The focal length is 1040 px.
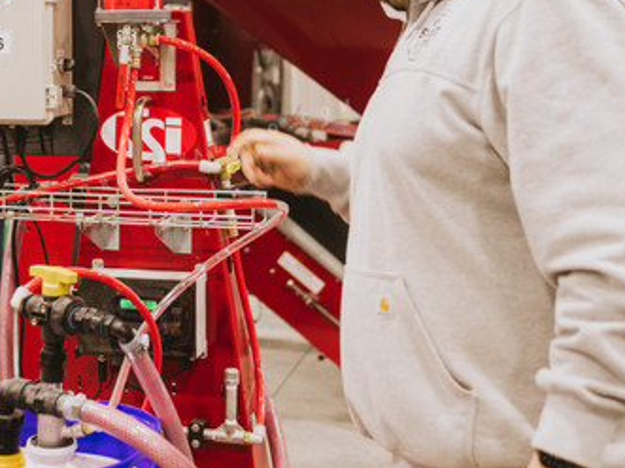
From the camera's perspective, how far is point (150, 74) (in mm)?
2166

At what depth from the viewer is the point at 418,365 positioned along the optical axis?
132 centimetres

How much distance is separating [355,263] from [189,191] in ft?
2.85

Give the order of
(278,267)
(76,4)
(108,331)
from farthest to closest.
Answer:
(278,267) → (76,4) → (108,331)

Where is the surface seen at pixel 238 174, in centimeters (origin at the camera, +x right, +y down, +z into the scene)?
(-17, -14, 237)

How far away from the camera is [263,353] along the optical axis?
5.09m

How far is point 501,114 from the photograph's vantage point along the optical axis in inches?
49.0

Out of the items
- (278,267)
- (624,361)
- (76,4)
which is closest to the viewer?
(624,361)

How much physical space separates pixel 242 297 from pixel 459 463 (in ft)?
3.70

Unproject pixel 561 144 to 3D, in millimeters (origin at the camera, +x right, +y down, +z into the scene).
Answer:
(269, -99, 1165)

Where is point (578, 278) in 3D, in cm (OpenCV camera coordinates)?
(28, 5, 116)

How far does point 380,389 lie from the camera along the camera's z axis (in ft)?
4.45

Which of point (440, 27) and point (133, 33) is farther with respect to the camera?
point (133, 33)

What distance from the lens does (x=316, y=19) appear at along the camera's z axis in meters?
3.46

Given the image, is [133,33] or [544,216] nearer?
[544,216]

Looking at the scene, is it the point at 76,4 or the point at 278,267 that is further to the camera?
the point at 278,267

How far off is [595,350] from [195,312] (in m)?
1.26

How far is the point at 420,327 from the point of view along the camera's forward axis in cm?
131

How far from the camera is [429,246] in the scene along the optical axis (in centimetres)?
131

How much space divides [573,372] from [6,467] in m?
0.90

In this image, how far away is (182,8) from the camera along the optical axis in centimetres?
219

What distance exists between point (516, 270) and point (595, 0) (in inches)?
13.0

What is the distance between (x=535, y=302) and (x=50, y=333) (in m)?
0.84
